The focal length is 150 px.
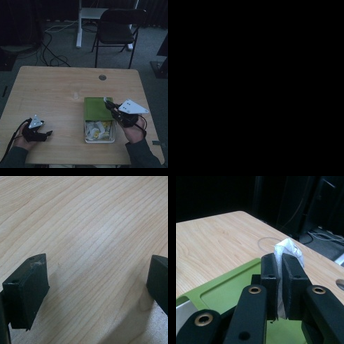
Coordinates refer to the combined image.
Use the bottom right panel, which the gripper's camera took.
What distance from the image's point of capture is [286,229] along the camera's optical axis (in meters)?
1.767

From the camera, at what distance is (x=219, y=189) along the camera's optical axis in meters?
1.453

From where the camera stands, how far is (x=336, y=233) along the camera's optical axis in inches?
83.40

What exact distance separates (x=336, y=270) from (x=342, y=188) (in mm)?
1785

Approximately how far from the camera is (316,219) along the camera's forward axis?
6.303 feet

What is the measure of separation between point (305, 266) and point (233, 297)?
333 mm

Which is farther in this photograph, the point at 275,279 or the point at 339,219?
the point at 339,219

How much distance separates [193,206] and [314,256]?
1.240 meters

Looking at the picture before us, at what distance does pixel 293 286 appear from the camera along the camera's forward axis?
0.250ft

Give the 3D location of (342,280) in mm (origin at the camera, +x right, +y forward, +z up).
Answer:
(244, 441, -59)

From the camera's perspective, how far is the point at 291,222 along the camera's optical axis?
168.1 centimetres

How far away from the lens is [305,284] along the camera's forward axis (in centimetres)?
7.6

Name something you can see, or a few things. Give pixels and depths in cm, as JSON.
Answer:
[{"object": "lid", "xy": [227, 289], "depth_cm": 19.1}, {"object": "small white packet", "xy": [289, 248], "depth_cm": 11.5}]

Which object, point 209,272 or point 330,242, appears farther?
point 330,242

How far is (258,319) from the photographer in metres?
0.053

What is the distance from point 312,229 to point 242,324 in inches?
87.07

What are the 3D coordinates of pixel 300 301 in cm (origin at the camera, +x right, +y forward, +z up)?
(2.1, 7.8, -2.1)

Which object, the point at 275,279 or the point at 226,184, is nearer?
the point at 275,279
